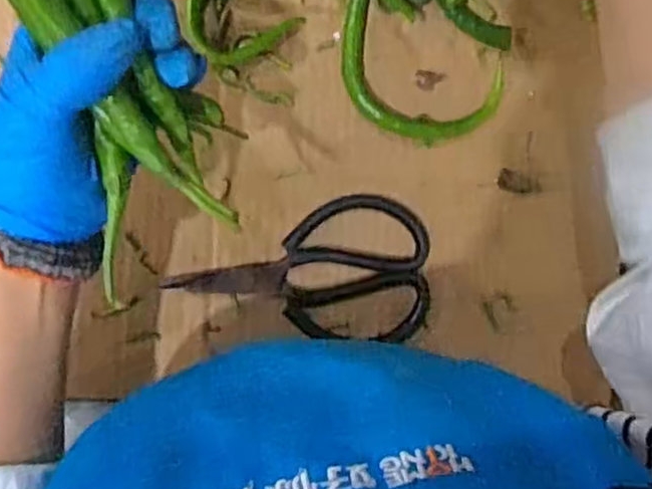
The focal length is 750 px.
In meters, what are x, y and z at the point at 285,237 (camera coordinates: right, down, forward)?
(-0.026, -0.005, 0.483)

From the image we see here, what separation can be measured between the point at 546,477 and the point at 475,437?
3.3cm

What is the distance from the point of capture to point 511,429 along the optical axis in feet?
0.96

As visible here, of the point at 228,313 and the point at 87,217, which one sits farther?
the point at 228,313

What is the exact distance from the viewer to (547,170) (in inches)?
20.12

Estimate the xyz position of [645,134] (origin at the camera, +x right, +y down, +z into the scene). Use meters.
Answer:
(0.155, -0.054, 0.366)

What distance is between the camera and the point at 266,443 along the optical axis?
0.998 ft

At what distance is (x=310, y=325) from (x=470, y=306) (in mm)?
110

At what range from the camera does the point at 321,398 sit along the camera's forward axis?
332mm

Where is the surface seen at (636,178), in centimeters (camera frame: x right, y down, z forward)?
(15.3, -3.3, 37.4)

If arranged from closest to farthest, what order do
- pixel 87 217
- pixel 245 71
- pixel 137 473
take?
pixel 137 473
pixel 87 217
pixel 245 71

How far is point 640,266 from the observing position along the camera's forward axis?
383 millimetres

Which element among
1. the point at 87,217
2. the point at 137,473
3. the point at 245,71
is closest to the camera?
the point at 137,473

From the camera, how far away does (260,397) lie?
0.34m

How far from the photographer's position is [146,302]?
0.48 metres

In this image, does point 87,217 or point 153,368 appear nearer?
point 87,217

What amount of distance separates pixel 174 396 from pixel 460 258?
23.0cm

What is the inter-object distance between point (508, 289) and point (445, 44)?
0.17 meters

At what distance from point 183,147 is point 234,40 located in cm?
16.7

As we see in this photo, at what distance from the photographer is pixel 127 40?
0.29 metres

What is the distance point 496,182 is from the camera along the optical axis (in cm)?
50.7

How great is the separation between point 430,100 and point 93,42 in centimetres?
26.3

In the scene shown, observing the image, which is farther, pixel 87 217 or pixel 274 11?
pixel 274 11
